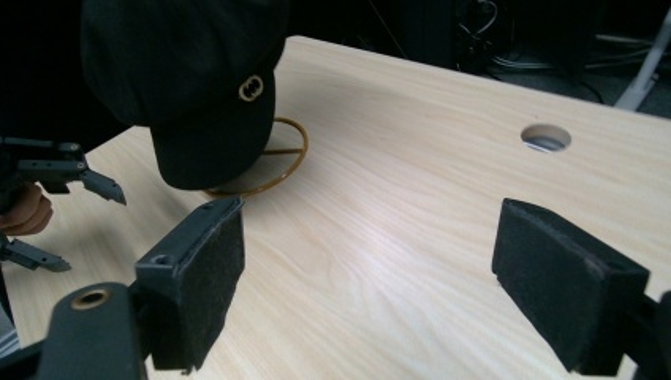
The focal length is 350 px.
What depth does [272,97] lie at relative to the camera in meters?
0.33

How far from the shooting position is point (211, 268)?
76 mm

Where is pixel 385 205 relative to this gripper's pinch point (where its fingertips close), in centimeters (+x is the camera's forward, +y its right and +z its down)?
(25.0, 4.4, 1.0)

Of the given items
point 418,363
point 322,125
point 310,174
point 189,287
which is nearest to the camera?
point 189,287

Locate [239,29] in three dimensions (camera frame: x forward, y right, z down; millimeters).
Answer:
(273, -76, -128)

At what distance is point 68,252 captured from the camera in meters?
0.41

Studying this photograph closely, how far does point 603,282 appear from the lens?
0.206ft

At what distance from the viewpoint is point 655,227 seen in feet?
0.95

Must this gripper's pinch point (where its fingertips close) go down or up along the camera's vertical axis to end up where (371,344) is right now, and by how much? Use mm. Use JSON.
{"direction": "down", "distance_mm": 115}

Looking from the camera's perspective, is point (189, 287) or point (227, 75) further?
point (227, 75)

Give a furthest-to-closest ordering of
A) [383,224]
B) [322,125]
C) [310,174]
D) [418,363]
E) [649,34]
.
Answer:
[649,34] > [322,125] > [310,174] > [383,224] > [418,363]

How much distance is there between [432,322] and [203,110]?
264mm

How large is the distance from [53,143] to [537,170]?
1.548 feet

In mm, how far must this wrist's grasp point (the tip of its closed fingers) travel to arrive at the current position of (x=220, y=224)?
47

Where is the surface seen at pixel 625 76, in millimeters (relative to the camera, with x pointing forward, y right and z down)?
(1429, 1217, -472)

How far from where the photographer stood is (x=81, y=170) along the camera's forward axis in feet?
1.04

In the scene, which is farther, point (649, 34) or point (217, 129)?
point (649, 34)

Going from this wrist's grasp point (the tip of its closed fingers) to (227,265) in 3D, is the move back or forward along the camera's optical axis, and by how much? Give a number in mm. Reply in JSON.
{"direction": "back", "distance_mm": 28}

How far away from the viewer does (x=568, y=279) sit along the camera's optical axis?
71 mm

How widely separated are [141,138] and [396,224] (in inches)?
17.74

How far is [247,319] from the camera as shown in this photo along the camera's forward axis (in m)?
0.30

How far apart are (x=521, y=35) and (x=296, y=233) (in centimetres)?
179.4

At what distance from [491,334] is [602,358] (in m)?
0.21

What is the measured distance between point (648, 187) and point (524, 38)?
1.65 metres

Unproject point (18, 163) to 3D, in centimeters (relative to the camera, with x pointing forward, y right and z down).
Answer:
(30.1, -27.9, -2.3)

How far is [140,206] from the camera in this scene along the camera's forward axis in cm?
44.1

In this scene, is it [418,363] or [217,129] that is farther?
[217,129]
